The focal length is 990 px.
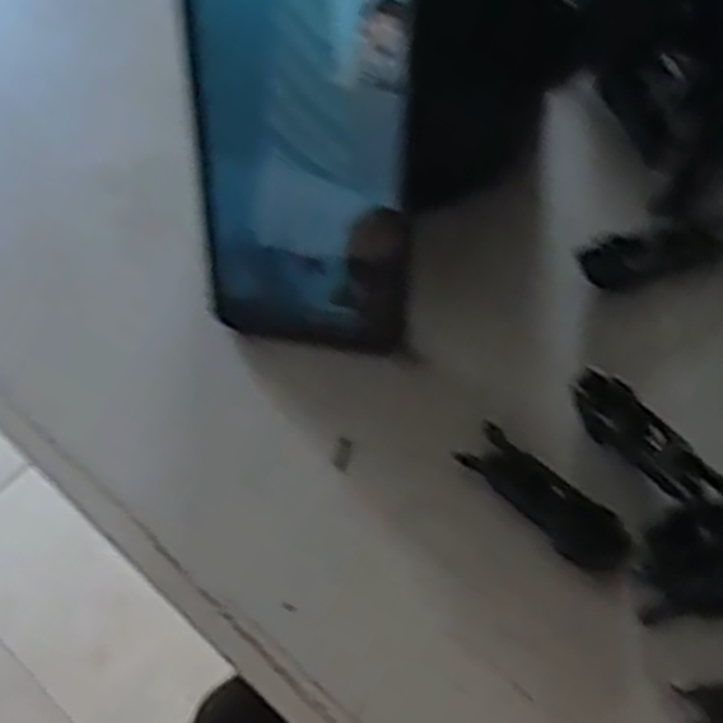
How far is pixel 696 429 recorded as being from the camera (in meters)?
0.38

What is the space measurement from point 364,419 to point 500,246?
98 mm

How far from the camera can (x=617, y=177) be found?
448 millimetres

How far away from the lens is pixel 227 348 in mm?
414

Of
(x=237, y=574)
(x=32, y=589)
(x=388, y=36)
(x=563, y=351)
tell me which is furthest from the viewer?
(x=32, y=589)

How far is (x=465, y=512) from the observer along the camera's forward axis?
0.37m

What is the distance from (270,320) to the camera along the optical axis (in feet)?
1.34

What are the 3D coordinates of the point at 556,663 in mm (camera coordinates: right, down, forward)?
(70, 107, 342)

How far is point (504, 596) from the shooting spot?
355 mm

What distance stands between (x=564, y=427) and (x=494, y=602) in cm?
7.7

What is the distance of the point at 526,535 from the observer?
363 mm

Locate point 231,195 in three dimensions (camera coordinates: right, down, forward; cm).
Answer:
(-4.7, -6.0, 37.6)

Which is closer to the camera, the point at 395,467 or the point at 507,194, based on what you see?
the point at 395,467

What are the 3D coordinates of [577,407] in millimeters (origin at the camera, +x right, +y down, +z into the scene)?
(85, 19, 388)

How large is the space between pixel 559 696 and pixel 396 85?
8.48 inches

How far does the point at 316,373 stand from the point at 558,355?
98mm

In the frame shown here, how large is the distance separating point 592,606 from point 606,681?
1.06 inches

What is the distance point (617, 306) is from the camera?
0.41 metres

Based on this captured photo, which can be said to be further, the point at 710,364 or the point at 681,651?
the point at 710,364

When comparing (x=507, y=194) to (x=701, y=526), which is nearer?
(x=701, y=526)

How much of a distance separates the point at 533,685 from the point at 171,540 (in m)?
0.14

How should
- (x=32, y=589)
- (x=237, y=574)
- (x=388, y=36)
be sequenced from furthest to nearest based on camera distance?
(x=32, y=589) > (x=237, y=574) > (x=388, y=36)

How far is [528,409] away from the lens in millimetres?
392
